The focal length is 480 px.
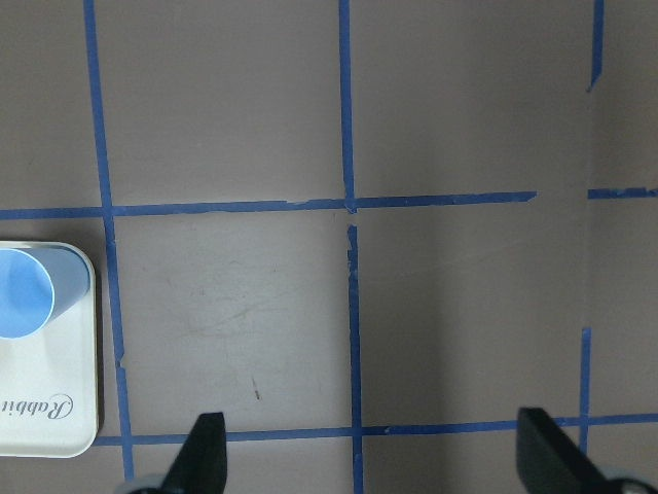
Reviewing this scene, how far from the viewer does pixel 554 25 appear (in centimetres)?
45.7

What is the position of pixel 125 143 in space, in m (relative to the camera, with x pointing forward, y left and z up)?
(0.464, 0.201, 0.103)

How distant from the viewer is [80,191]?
1.539 feet

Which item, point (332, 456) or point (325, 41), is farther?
point (332, 456)

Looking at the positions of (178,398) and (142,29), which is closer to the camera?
(142,29)

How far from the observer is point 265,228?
0.476 meters

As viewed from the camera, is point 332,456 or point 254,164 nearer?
point 254,164

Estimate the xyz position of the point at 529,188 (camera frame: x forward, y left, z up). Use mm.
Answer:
(476, -198, 60)

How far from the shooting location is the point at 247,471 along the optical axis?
1.661 feet

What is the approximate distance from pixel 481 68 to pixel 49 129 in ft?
1.386

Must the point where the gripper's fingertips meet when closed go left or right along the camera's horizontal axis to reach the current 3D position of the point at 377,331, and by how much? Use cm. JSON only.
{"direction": "right", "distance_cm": 3.5}

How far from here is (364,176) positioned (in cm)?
47.2

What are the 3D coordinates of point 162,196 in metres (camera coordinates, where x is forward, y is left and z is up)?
(0.471, 0.167, 0.052)

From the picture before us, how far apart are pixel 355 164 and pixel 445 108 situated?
0.338 feet

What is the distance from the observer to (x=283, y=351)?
492mm

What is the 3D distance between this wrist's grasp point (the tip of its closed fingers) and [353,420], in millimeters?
363

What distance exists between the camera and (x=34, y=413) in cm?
49.2

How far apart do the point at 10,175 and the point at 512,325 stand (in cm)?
52.4

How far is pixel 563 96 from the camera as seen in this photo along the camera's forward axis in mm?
466

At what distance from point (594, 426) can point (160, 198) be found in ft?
1.674

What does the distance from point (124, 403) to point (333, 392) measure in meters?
0.217

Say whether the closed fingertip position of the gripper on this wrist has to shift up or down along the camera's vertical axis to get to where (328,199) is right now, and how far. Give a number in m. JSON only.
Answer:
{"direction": "up", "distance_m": 0.107}

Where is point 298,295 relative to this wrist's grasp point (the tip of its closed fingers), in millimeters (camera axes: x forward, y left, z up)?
(325, 46, 10)

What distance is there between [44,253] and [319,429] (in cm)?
31.4

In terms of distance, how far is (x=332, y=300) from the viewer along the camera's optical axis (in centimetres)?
48.6
